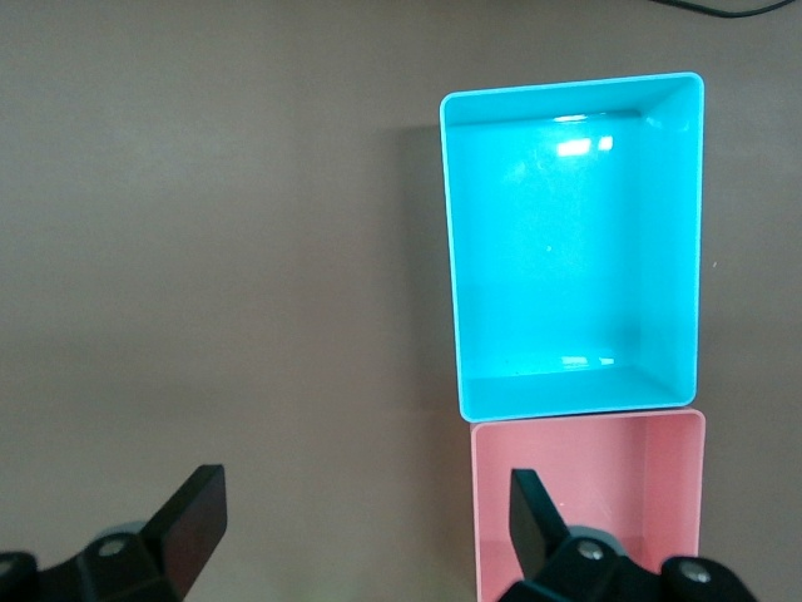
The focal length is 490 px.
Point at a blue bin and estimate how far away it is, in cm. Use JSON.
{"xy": [574, 178], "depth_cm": 55.3}
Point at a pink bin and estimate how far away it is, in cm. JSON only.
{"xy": [619, 473], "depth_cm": 61.1}
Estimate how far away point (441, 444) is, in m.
0.611
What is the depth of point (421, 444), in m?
0.611
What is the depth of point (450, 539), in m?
0.633
